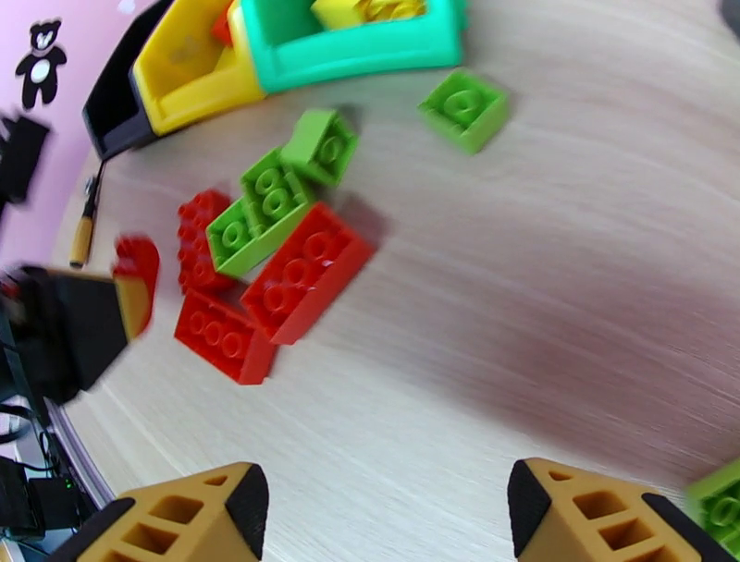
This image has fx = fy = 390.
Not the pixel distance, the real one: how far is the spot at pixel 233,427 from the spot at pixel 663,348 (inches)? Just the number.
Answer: 9.0
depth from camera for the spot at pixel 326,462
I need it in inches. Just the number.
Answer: 7.1
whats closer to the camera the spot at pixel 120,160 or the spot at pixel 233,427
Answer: spot at pixel 233,427
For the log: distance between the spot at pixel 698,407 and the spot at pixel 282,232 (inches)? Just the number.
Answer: 8.7
